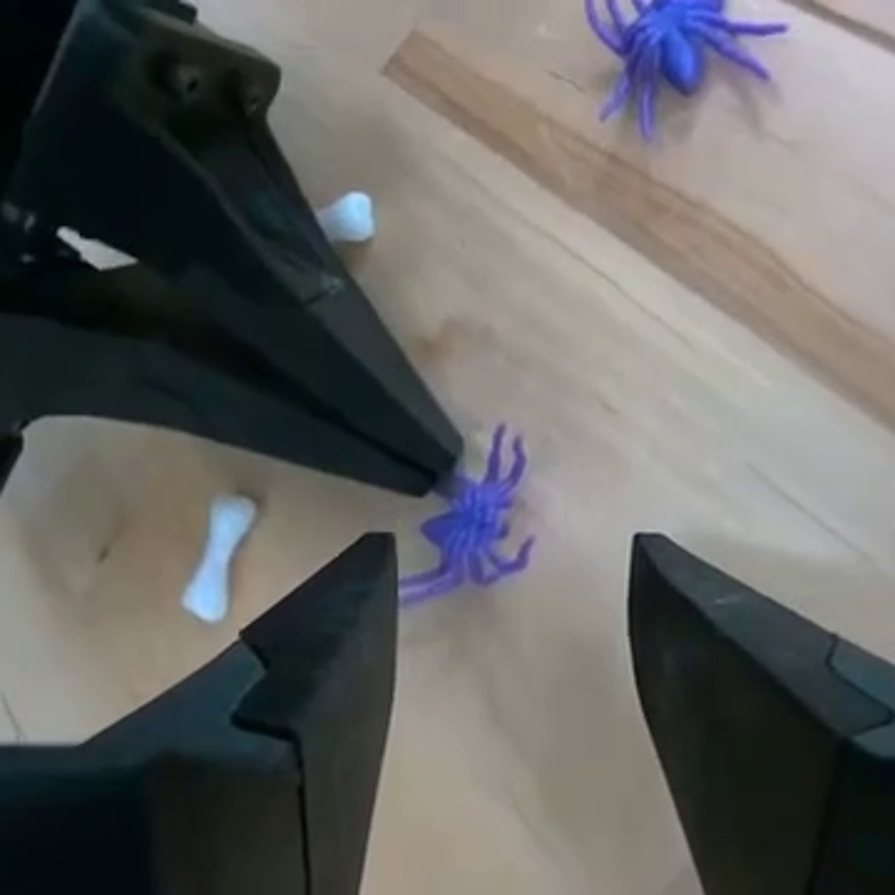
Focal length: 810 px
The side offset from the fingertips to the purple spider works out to 0.8 centimetres left.
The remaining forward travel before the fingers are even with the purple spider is 2.8 centimetres.
